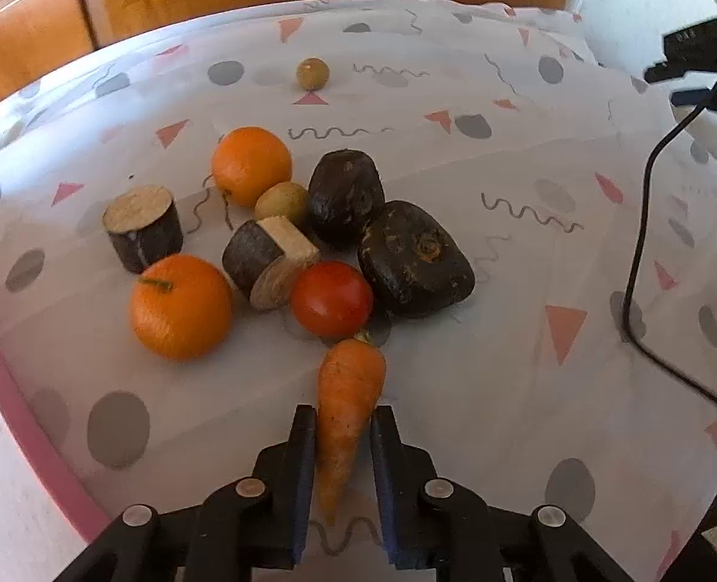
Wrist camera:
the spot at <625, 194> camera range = 23.3 cm
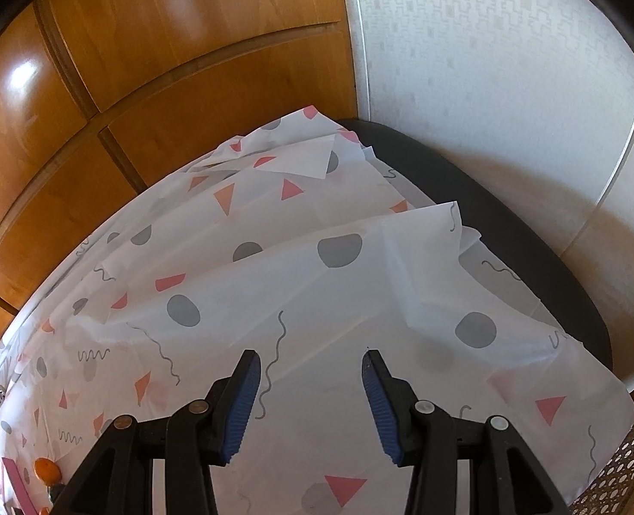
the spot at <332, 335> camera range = 19.2 cm
